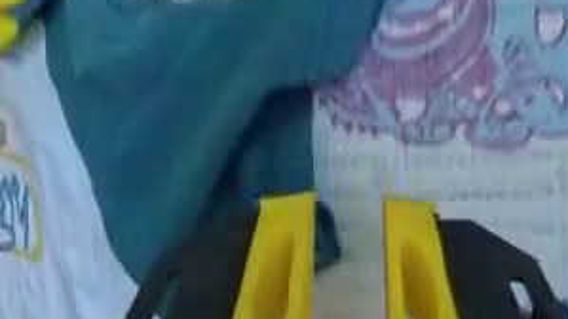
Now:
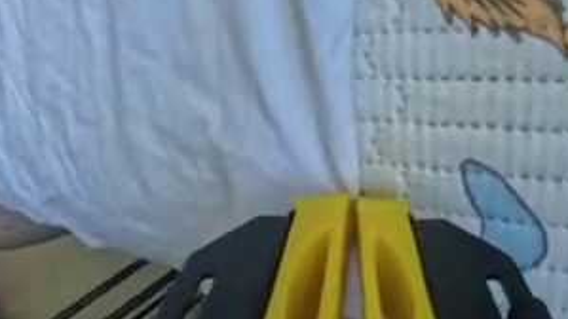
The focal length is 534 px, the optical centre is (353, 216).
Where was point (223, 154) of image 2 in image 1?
out of view
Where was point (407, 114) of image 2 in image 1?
out of view
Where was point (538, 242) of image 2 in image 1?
out of view
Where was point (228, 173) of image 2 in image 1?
out of view
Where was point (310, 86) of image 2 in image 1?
out of view
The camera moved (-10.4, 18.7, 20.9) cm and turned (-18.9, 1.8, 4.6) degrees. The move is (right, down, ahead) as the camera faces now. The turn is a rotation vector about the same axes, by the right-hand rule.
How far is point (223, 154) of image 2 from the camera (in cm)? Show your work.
Same point in image 1: out of view, so can't triangulate
Estimated depth ~ 19.2 cm
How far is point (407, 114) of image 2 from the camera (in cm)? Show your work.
Same point in image 1: out of view, so can't triangulate
Estimated depth ~ 15.0 cm
